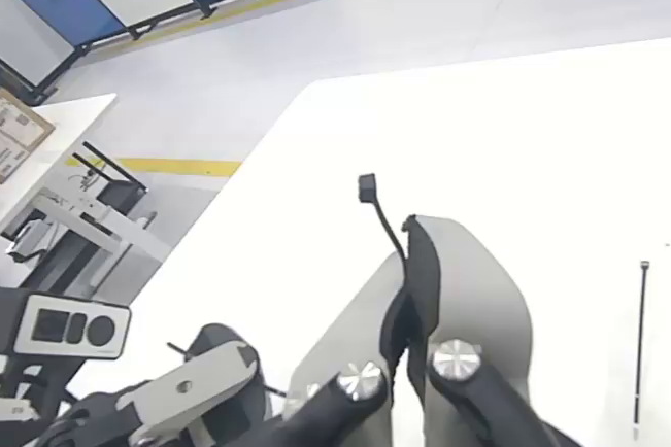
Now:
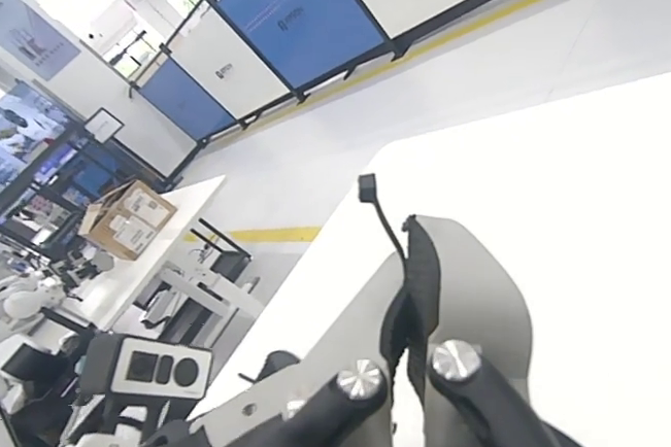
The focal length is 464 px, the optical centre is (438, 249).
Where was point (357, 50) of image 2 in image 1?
out of view
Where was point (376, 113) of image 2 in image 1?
[295, 43]
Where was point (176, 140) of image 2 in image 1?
[47, 41]
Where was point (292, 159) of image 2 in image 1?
[195, 82]
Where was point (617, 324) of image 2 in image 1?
[535, 285]
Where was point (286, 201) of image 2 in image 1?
[187, 130]
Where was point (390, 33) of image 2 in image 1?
out of view
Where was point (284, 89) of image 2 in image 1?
out of view
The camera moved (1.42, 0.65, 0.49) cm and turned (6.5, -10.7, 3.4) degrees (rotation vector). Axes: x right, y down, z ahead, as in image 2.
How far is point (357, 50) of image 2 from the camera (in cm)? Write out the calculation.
Match in image 1: out of view, so can't triangulate
Estimated depth ~ 291.2 cm
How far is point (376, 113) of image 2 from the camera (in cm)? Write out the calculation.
Match in image 1: (295, 43)
Lens distortion: small
Corrected for the turn = (295, 43) rotated by (-6.5, 10.7, -3.4) degrees = (380, 116)
Parallax in x = 380 - 376 = 4 px, too small to triangulate
Estimated depth ~ 253.9 cm
